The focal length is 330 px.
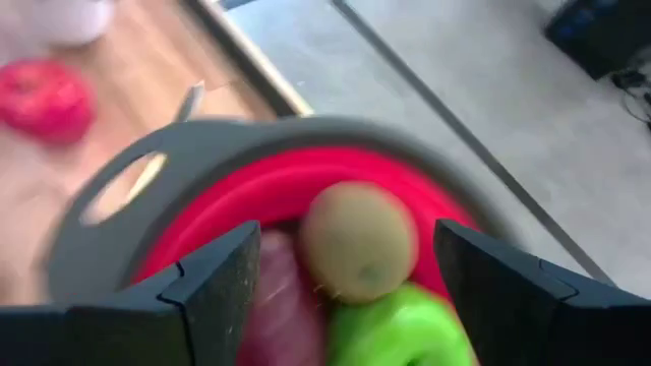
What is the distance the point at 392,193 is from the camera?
186mm

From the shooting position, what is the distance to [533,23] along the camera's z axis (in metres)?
2.186

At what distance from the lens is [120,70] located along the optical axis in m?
0.386

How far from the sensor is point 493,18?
6.914ft

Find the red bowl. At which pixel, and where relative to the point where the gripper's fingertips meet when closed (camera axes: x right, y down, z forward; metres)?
(254, 193), offset (-0.044, -0.012, 0.054)

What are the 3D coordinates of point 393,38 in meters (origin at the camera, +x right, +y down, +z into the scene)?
(0.385, -0.784, 1.821)

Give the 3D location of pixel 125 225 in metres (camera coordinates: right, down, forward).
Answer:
(-0.074, 0.017, 0.124)

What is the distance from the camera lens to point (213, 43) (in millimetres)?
434

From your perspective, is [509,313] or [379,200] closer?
[509,313]

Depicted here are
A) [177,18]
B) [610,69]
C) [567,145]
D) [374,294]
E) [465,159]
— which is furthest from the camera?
[610,69]

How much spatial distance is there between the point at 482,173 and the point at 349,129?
63.51 inches

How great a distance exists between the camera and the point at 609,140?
6.278 ft

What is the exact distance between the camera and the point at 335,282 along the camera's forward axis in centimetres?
14.2

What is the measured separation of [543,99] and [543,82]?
132mm

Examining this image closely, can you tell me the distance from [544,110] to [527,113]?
5.36 inches

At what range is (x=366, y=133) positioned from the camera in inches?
6.78

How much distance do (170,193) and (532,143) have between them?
6.621ft

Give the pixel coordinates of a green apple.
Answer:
[402, 330]

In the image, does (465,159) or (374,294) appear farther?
(465,159)

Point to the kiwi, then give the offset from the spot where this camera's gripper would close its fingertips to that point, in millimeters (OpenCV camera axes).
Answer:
(358, 241), offset (4, 7, 32)
